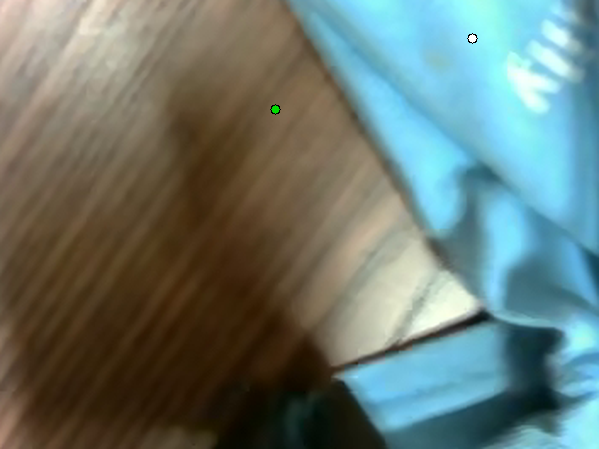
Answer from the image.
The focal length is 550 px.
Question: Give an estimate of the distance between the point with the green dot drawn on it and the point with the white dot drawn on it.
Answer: 3.1 cm

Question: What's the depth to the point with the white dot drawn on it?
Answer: 8.0 cm

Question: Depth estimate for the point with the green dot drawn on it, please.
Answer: 8.5 cm

